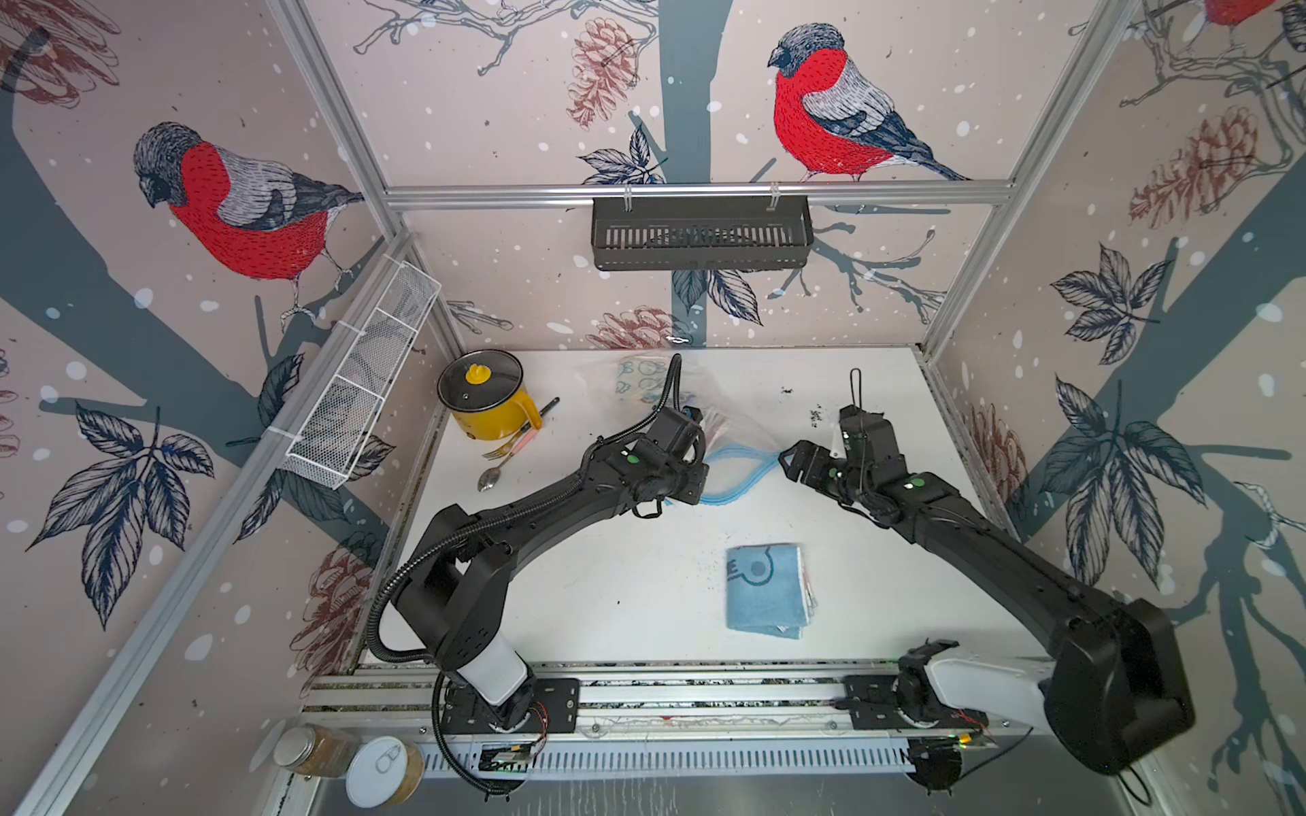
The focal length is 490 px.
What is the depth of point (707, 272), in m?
1.122
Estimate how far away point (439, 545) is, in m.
0.430
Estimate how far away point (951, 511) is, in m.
0.550
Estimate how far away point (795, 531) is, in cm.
92.9
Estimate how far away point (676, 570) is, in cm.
88.7
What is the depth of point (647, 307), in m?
1.186
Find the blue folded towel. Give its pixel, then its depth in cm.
(771, 591), 84.1 cm
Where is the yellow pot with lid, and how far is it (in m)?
(486, 396), 0.983 m
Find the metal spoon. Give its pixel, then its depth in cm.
(489, 478), 100.9 cm
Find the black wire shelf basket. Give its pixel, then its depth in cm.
(632, 233), 95.6 cm
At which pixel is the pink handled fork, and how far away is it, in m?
(494, 467), 1.013 m
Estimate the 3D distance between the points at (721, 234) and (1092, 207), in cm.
62.4
